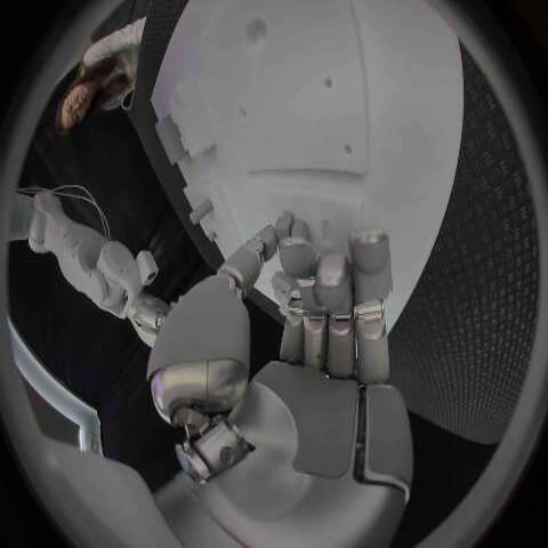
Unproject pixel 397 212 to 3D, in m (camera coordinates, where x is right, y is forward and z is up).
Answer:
(0.076, 0.079, 0.031)

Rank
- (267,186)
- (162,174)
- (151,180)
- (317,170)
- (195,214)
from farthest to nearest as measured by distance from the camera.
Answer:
1. (151,180)
2. (162,174)
3. (195,214)
4. (267,186)
5. (317,170)

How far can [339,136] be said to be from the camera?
0.230ft

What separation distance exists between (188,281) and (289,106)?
1.49 m

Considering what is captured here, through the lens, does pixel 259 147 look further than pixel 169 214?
No

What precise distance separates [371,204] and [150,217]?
1.33 metres

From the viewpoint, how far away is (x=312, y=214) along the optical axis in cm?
12.0

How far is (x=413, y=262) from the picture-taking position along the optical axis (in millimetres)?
88

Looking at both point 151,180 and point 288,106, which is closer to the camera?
point 288,106

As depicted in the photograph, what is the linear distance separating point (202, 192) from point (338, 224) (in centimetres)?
20.5

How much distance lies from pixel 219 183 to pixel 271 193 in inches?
3.79

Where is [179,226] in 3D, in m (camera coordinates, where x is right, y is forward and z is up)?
(-0.793, 1.116, 0.316)

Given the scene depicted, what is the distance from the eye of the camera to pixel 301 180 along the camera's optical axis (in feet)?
0.38

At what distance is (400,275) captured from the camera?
4.05 inches

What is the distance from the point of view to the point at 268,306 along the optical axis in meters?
0.41

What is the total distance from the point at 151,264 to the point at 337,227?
33.3 cm

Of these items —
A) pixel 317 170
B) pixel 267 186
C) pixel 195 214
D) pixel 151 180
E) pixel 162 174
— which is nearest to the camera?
pixel 317 170

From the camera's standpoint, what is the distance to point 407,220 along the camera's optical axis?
7.7 cm

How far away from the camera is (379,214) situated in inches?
3.51

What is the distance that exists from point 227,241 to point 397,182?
258 mm

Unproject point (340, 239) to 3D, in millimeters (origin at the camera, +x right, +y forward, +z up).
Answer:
(49, 115, 22)

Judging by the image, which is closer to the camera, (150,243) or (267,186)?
(267,186)

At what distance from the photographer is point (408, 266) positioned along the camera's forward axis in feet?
0.31
